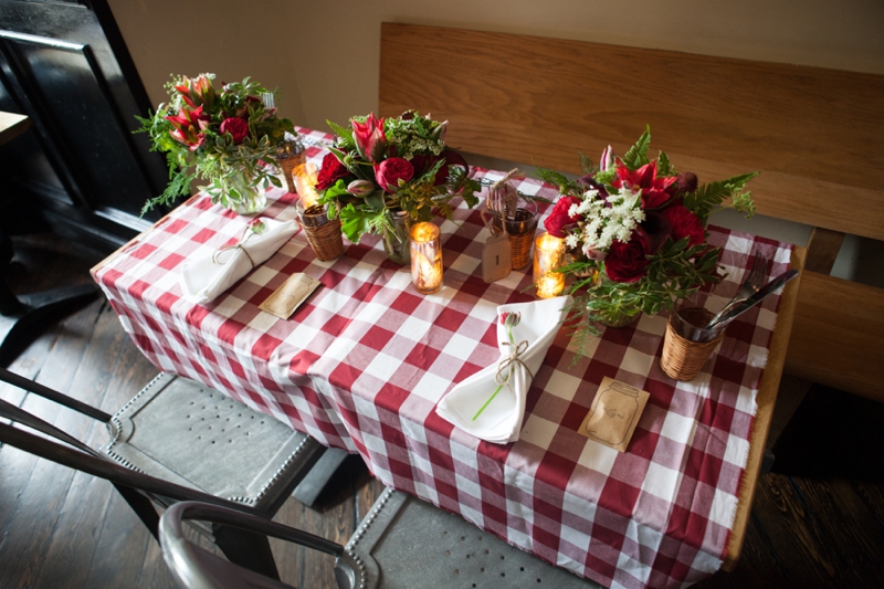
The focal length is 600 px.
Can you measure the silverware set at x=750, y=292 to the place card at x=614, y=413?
I get 245 millimetres.
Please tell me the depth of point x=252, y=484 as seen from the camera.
1041 millimetres or so.
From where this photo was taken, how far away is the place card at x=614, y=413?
Estimated at 848 millimetres.
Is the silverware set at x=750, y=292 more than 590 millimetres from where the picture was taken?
Yes.
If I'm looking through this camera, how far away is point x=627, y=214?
Close to 783 millimetres.
